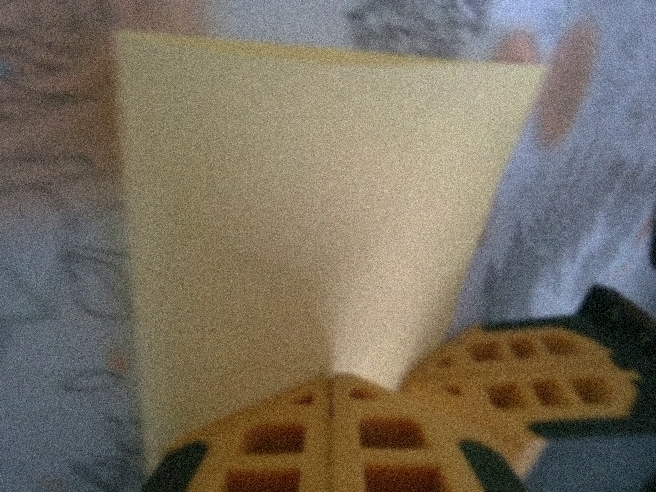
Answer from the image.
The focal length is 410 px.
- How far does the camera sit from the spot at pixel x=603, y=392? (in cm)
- Estimated at 11 cm.
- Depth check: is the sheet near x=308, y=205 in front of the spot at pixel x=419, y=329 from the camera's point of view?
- Yes
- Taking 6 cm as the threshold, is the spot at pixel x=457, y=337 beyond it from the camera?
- Yes
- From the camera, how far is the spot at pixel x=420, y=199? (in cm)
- That's 9 cm.
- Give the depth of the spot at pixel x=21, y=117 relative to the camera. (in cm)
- Its depth is about 4 cm.
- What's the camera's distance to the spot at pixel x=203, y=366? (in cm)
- 7 cm or so.
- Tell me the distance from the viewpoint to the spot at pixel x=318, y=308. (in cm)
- Approximately 8 cm.
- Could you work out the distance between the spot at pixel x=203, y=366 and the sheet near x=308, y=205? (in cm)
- ~3 cm
